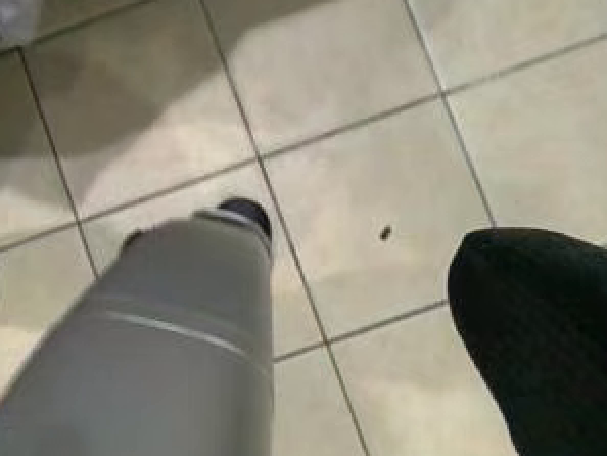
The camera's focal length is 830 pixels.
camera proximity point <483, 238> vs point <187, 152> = point <483, 238>
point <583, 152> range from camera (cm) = 77.8
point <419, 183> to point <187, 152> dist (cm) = 20.8
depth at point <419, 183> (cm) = 75.8
